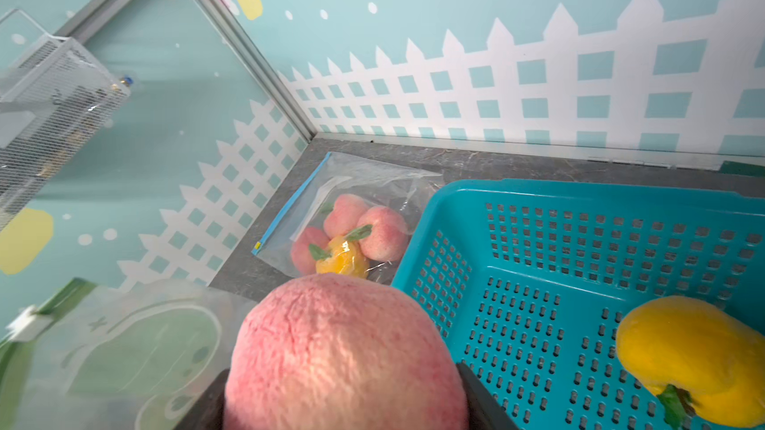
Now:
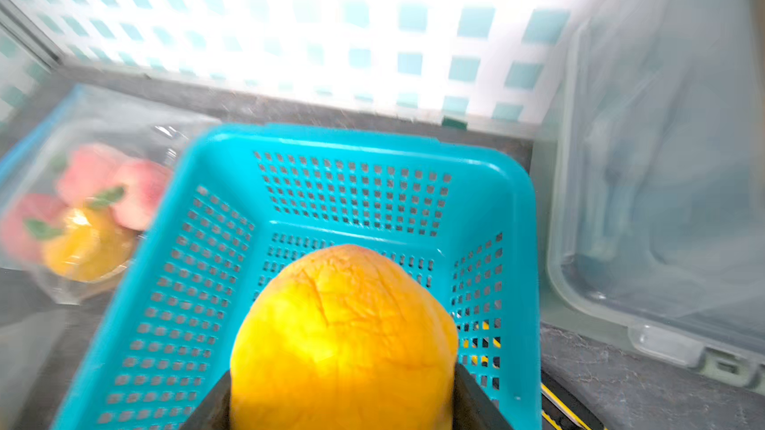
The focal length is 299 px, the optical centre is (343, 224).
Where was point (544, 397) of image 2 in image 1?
out of view
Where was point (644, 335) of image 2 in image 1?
out of view
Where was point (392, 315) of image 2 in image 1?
moved
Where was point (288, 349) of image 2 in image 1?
moved
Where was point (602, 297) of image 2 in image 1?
out of view
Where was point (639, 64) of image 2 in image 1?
out of view
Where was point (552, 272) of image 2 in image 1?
out of view
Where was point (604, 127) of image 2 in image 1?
out of view
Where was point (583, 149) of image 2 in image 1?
out of view
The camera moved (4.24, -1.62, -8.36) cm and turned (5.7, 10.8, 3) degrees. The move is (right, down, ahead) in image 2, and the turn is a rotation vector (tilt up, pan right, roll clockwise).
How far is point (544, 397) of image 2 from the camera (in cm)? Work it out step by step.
Match in image 1: out of view, so can't triangulate
Depth by eye ≈ 22.7 cm
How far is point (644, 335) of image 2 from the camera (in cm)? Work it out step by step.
Match in image 1: out of view, so can't triangulate
Depth by eye ≈ 15.2 cm
